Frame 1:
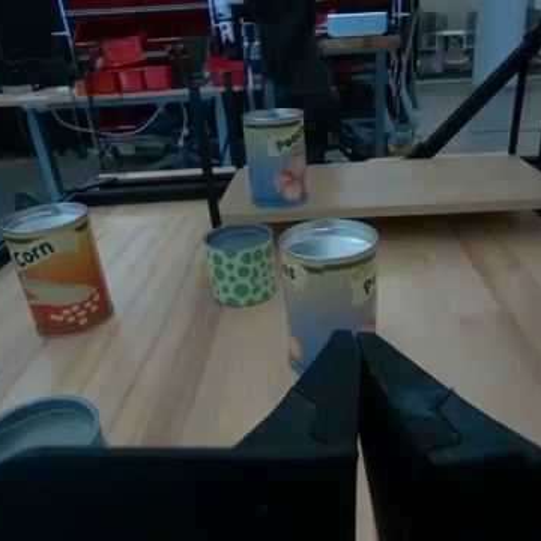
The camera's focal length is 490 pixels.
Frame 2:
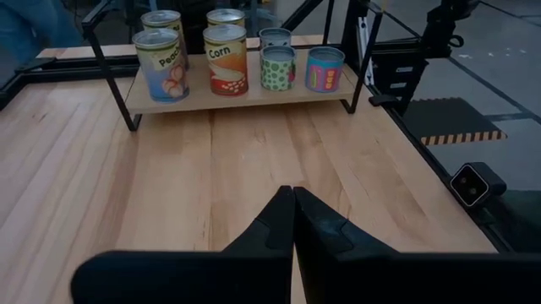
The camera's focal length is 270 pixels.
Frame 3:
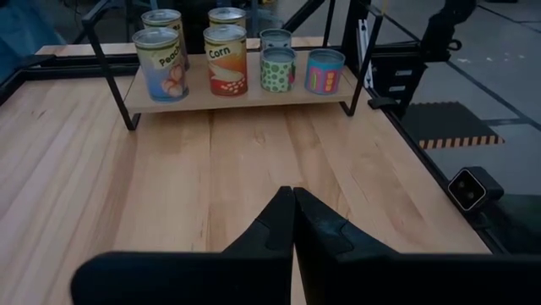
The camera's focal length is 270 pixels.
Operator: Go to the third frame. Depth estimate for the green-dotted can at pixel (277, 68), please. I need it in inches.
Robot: 18.5 inches.
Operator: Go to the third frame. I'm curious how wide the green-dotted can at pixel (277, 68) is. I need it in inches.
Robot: 2.4 inches.
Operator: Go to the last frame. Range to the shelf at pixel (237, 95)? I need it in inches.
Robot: 18.9 inches.
